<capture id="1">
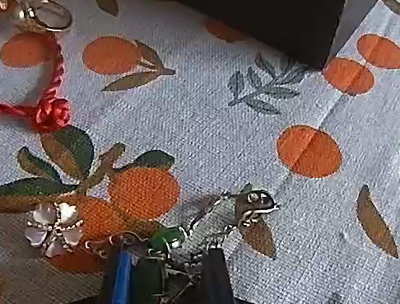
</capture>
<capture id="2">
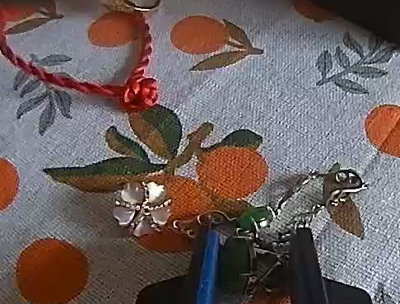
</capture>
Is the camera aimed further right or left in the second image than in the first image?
left
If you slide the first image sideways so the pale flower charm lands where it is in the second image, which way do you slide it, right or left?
right
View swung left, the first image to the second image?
yes
